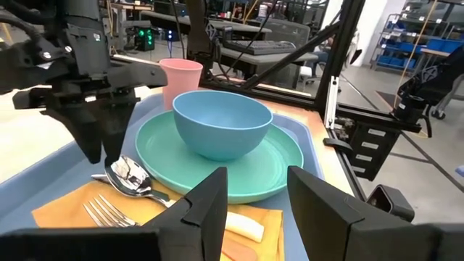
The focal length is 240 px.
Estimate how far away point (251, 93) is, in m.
0.687
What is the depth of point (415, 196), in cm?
190.2
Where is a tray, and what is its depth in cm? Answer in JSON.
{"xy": [59, 174], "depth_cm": 28.8}
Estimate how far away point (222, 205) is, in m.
0.087
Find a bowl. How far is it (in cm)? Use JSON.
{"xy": [222, 119], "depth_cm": 41.6}
